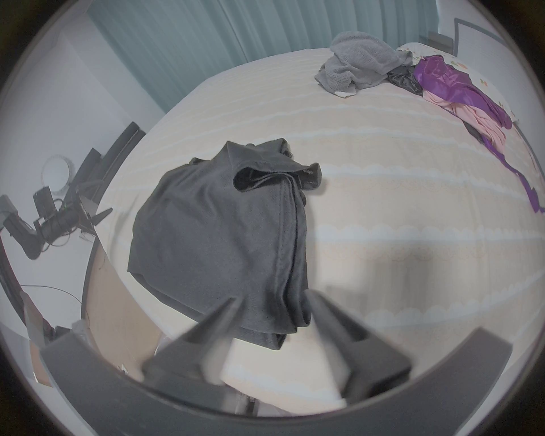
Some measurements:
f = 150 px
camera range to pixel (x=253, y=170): 17.3 cm
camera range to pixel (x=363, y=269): 11.2 cm
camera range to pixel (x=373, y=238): 12.0 cm
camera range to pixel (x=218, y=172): 20.4 cm
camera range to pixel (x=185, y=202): 20.6 cm
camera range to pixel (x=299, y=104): 24.7 cm
